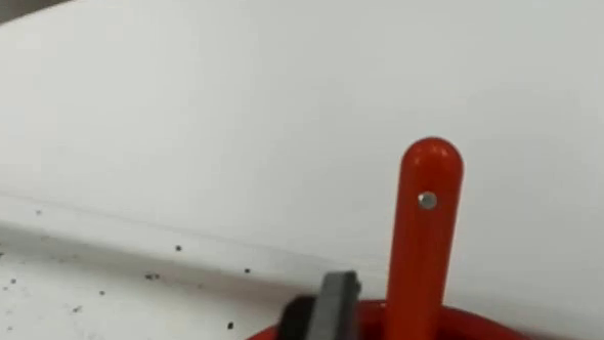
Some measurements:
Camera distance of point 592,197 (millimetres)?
Close to 285 millimetres.
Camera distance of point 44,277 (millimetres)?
Close to 292 millimetres.
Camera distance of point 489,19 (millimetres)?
Close to 312 millimetres.
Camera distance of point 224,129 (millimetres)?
Close to 310 millimetres.
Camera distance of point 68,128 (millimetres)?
Close to 318 millimetres.
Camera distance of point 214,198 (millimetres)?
Close to 303 millimetres.
